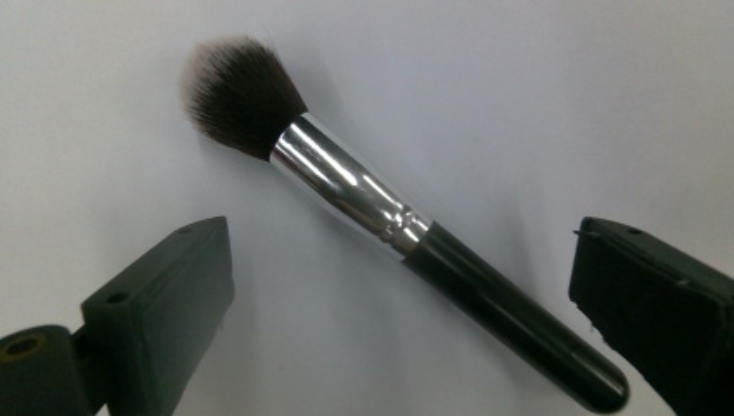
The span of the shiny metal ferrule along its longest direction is 5 centimeters.
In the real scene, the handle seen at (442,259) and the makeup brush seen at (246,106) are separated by 7 centimeters, point to point.
